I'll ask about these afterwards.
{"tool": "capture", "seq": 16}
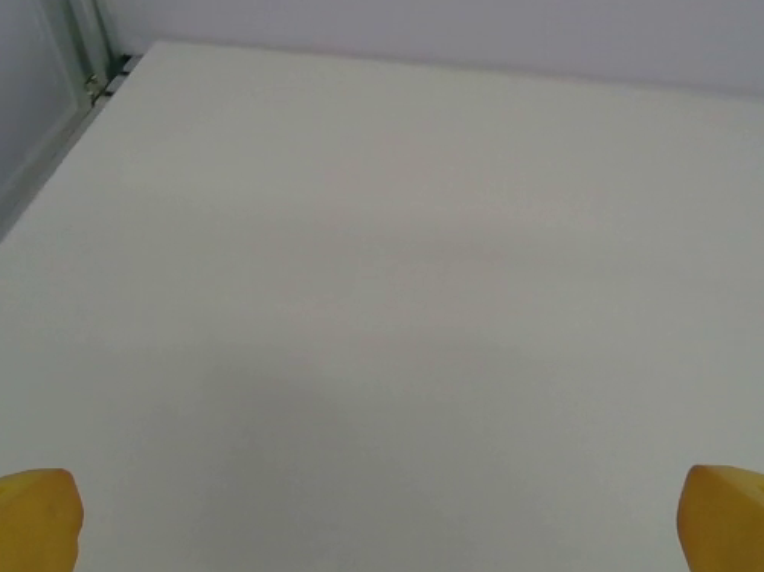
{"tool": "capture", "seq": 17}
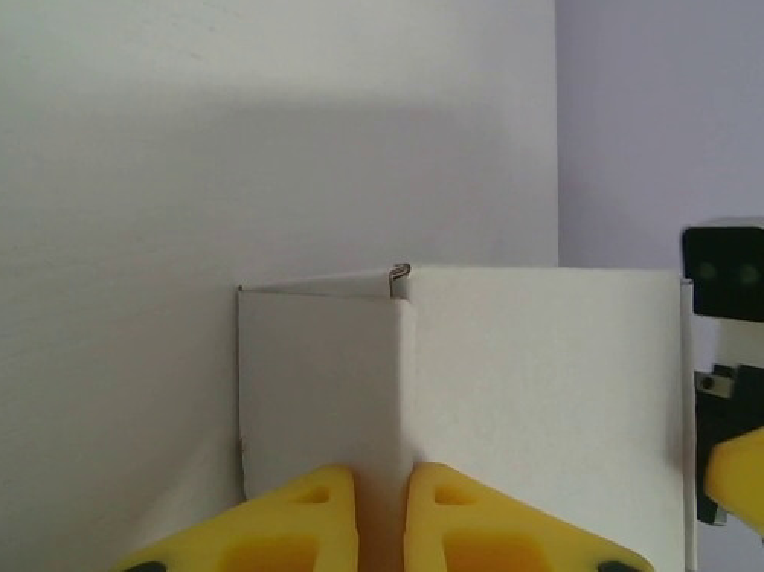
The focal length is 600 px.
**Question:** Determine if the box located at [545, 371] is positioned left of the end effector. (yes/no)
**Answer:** no

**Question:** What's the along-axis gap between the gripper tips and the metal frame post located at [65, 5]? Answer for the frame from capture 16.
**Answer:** 0.383 m

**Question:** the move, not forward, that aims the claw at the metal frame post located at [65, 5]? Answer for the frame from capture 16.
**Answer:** left: 0.211 m, up: 0.061 m

